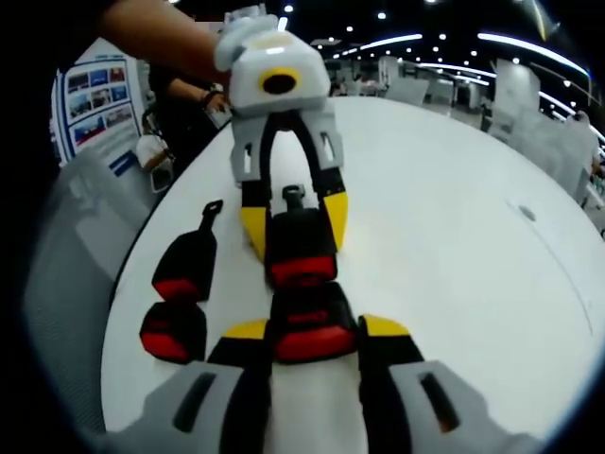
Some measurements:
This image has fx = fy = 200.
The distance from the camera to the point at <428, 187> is 23.9 centimeters.
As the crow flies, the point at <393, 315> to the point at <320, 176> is 12.0 centimeters.
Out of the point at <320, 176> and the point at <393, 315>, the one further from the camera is the point at <320, 176>.
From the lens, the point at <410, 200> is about 22.0 centimeters away.
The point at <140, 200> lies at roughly 26.9 centimeters from the camera.
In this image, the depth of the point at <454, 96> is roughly 313.0 centimeters.
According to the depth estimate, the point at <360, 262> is 16.2 centimeters from the camera.
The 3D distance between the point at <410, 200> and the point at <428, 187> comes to 5.2 centimeters.
